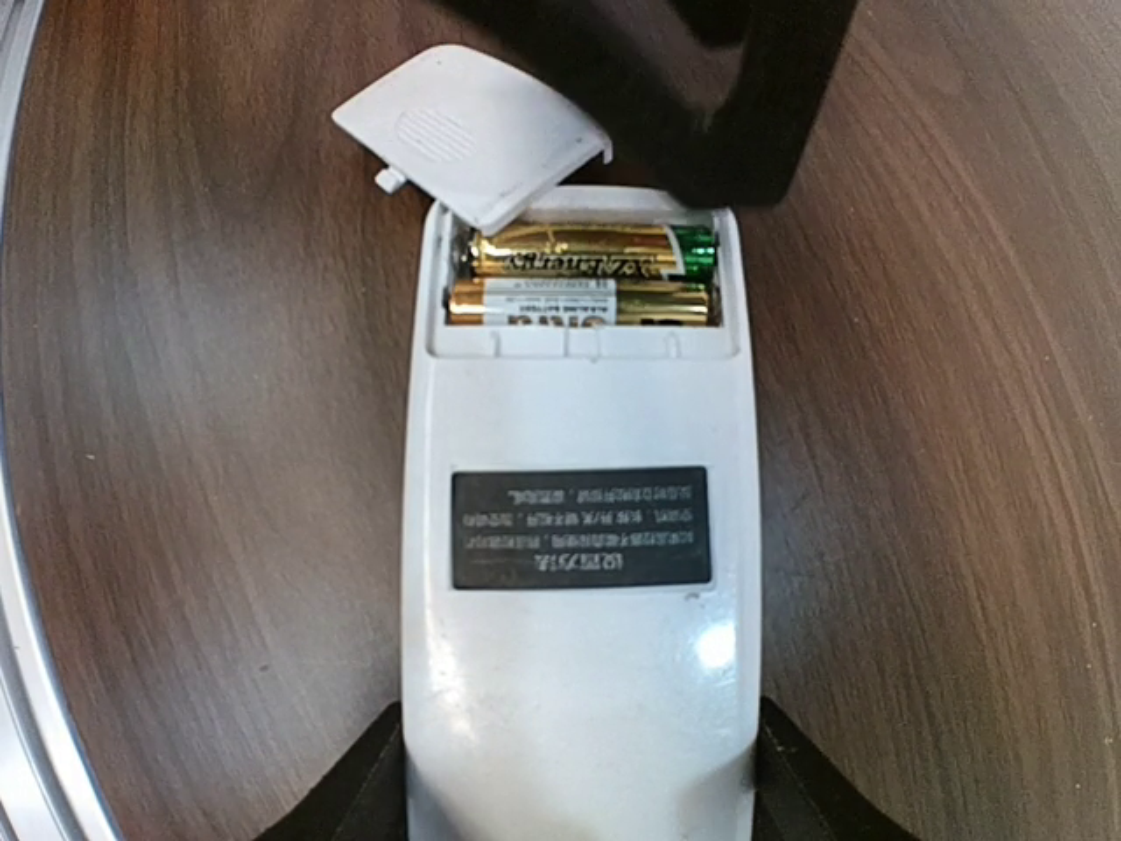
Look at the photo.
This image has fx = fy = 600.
Not the length, the width: how wide is the black label near (563, 526) in centimeters?
Roughly 1.6 cm.
Guess the length of the black label near (563, 526). Report lengths in centimeters.
It's about 3.7 cm long.
